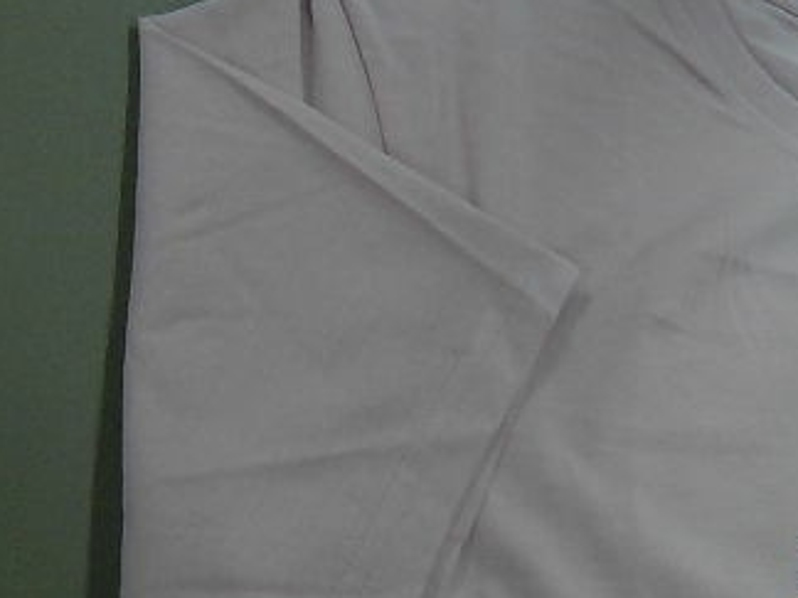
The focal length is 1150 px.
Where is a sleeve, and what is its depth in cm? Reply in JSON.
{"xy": [338, 326], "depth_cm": 29.1}
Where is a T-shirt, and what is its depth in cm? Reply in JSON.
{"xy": [700, 380], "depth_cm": 33.7}
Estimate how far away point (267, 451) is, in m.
0.273
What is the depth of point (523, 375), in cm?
31.0
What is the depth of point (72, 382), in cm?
25.9
